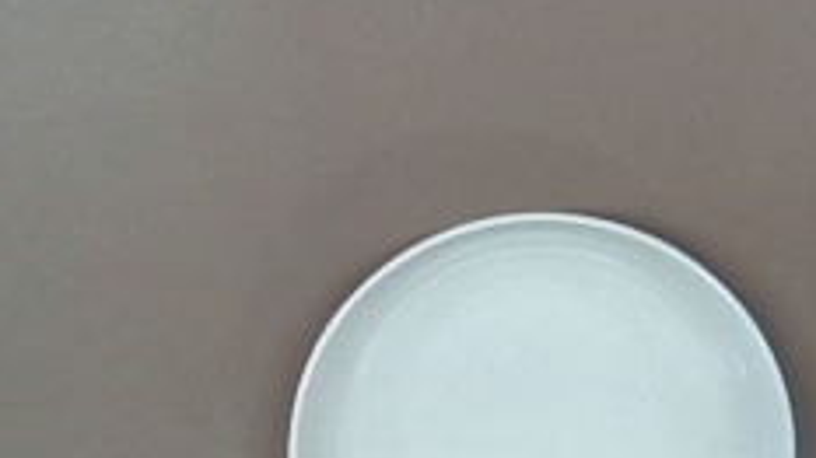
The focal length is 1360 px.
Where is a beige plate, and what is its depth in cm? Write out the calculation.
Position in the image: (544, 452)
Edge pixels: (288, 456), (796, 456)
Span in the image = 796 - 288 = 508 px
True span ~ 20.1 cm
Depth = focal length * true span / span in the image = 1360 * 20.1 / 508 = 53.8 cm
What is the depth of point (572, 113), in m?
0.531
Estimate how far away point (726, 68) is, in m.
0.528
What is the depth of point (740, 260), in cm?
54.2
